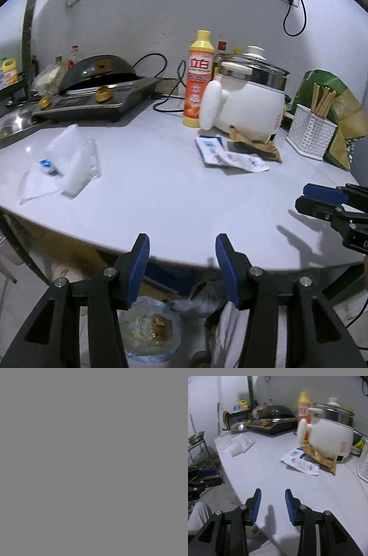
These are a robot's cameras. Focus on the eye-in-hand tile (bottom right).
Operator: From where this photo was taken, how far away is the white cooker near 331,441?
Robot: 22 centimetres
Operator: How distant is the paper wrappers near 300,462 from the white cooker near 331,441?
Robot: 12 centimetres
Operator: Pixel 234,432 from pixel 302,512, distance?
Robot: 84 centimetres
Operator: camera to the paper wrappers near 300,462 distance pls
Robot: 25 centimetres
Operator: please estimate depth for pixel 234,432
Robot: 69 centimetres
